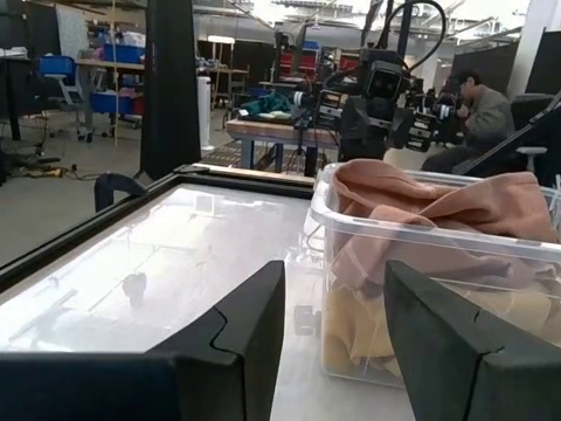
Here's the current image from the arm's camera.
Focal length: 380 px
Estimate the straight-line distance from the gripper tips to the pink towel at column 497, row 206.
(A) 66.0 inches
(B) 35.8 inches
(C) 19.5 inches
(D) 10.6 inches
D

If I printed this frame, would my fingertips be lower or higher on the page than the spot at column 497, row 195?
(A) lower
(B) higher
A

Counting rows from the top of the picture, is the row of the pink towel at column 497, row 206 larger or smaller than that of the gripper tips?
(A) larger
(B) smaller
B

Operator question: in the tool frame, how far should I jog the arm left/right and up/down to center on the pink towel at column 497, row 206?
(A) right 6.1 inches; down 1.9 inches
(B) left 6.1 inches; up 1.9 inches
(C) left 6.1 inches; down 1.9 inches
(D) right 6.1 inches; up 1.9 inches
A

